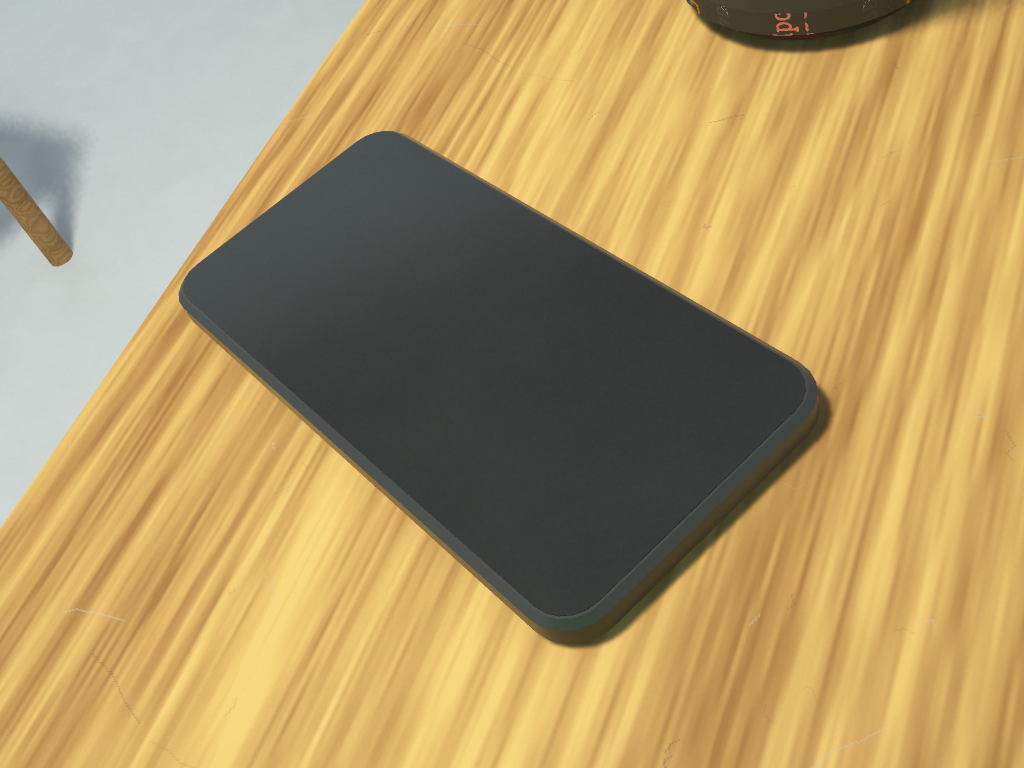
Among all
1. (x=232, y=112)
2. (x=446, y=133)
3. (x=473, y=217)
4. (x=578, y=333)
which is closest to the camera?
(x=578, y=333)

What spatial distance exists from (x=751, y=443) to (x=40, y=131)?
5.096 ft

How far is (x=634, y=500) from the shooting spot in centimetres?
22.3

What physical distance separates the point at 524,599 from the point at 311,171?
15.5cm

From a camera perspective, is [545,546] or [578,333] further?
[578,333]

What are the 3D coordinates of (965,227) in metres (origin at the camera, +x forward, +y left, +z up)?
(0.253, -0.093, 0.032)

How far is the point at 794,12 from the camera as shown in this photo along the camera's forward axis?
292 mm

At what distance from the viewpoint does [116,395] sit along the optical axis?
0.956 feet

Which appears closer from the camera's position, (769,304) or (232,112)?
(769,304)

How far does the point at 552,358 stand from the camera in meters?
0.250

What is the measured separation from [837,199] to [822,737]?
122mm

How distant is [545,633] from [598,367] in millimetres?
57

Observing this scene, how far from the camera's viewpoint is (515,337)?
257mm

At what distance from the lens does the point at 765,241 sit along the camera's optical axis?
0.266m

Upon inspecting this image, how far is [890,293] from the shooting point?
0.248 meters

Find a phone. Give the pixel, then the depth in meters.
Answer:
(502, 378), 0.250 meters

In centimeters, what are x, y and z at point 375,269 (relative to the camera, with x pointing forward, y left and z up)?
(28.2, 3.1, 2.6)

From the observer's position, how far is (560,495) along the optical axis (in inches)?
8.98
